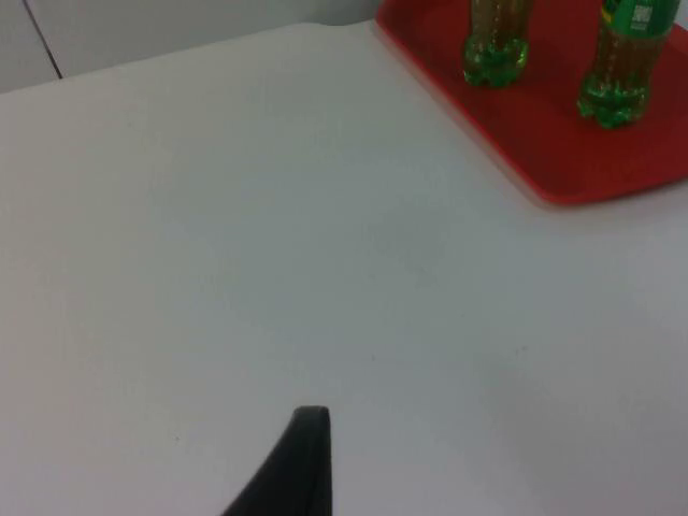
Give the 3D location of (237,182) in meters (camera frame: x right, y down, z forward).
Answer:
(-0.098, -0.078, 0.584)

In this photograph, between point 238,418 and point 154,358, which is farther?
point 154,358

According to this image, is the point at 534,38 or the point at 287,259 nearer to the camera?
the point at 287,259

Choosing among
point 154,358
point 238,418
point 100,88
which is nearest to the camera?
point 238,418

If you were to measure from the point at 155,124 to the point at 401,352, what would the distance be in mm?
351

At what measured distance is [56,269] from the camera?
53.0 centimetres

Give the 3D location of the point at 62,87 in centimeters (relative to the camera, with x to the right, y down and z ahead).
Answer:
(-29.7, -19.0, 69.2)

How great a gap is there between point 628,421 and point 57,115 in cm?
58.1

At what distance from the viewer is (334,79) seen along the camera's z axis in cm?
67.3

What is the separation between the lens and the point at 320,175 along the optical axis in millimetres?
582

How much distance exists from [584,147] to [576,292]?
0.160 metres

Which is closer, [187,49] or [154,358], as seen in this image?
[154,358]

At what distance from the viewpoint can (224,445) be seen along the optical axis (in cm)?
42.4

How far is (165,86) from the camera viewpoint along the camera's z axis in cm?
68.4

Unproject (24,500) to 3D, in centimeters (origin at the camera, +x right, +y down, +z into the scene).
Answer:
(-19.9, 14.2, 40.9)

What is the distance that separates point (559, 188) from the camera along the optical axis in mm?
548

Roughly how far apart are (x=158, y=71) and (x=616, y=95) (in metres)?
0.454

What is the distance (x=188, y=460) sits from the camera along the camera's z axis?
419mm

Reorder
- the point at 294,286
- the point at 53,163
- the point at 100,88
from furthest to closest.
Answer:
the point at 100,88
the point at 53,163
the point at 294,286

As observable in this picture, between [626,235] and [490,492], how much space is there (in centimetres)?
23.9

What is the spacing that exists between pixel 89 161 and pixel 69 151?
0.028 meters

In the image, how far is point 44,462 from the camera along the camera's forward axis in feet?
1.392

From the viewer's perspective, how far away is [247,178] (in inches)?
23.02
